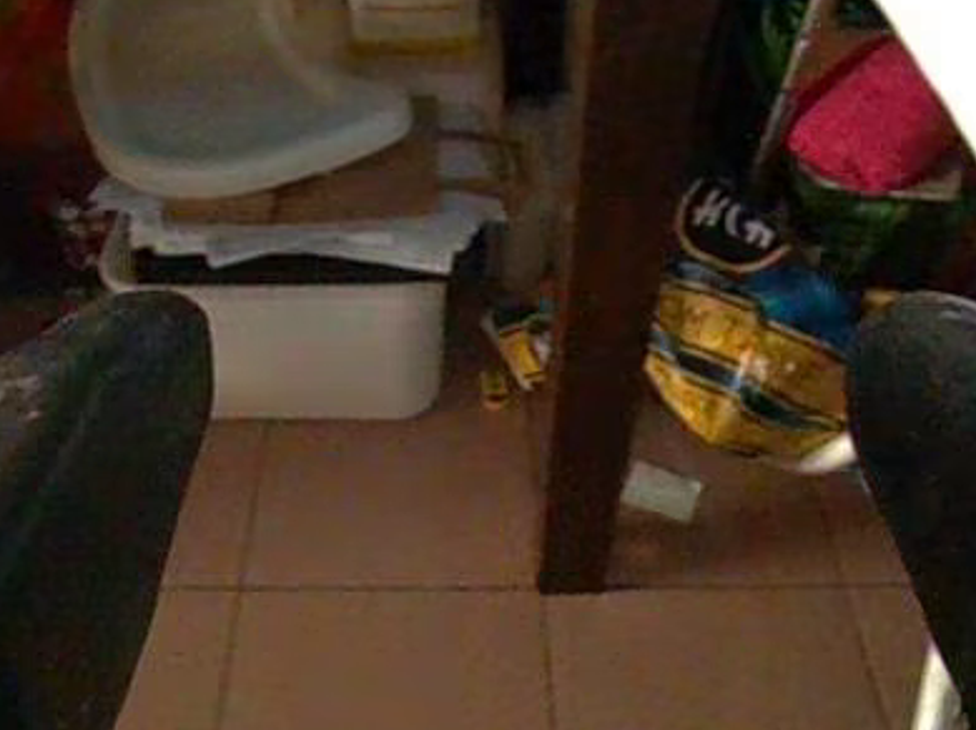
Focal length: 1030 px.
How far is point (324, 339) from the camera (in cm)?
98.3
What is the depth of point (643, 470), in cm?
102.0
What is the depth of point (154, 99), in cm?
97.8
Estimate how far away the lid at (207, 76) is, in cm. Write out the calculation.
Physical size ≈ 26.0 cm
Edge pixels: (74, 80), (345, 72)
Size in pixels = √((345 − 74)² + (80 − 72)²) = 271 px
Depth = focal length × physical size ÷ size in pixels = 1030 × 26.0 ÷ 271 = 98.8 cm
